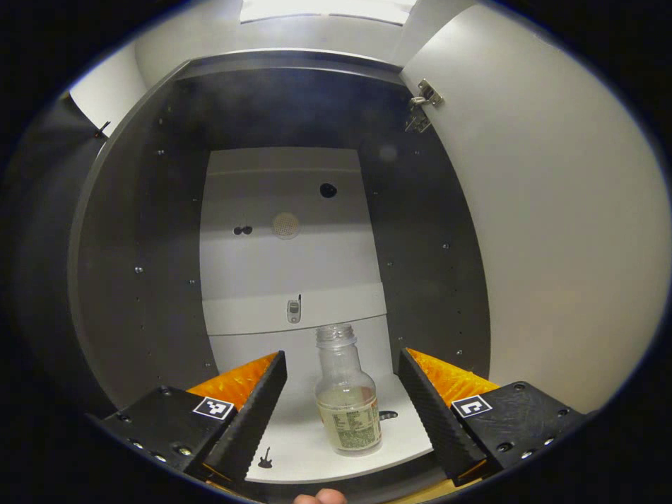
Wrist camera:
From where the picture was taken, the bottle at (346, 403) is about 17.1 cm away.
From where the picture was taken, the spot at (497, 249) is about 18.1 cm away.
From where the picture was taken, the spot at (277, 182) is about 45.3 cm away.
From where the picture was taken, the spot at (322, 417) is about 17.8 cm away.
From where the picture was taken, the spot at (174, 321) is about 23.4 cm away.
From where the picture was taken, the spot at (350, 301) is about 42.6 cm away.
